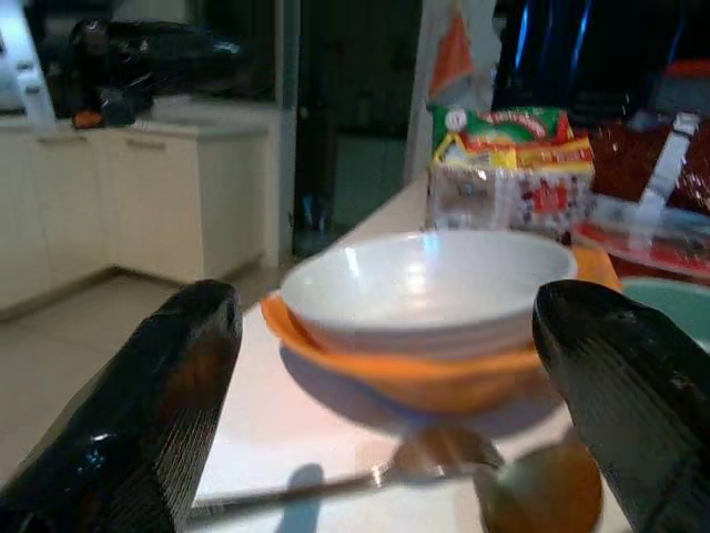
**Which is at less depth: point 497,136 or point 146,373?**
Point 146,373

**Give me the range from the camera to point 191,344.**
Around 7.2 centimetres

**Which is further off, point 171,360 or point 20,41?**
Point 20,41

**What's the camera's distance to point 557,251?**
Around 25.2 centimetres

